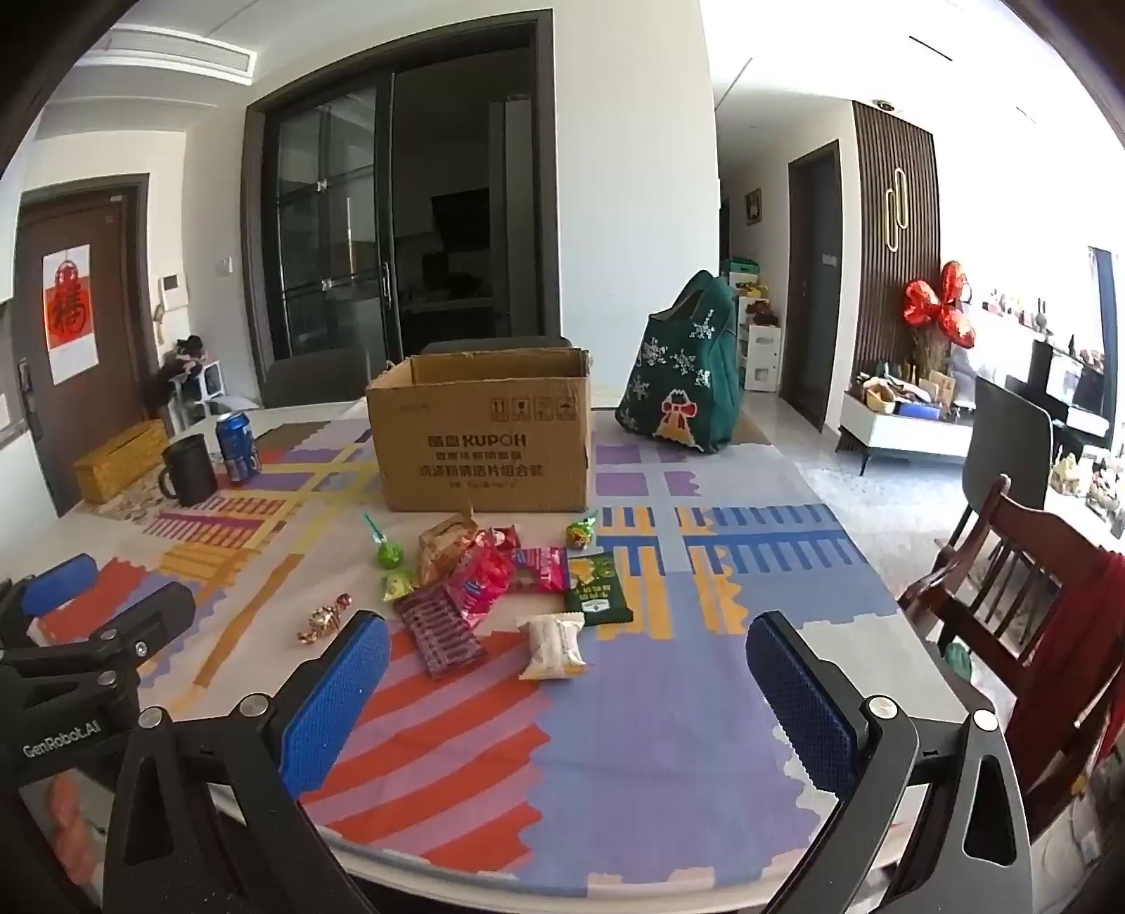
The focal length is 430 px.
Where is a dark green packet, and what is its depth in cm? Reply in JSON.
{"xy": [595, 595], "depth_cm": 32.9}
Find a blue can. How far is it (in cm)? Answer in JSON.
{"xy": [232, 429], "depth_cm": 51.1}
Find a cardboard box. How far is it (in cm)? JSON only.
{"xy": [466, 429], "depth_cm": 41.4}
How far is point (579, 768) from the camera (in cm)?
21.0
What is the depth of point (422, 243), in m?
3.25
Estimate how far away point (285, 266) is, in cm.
157.1
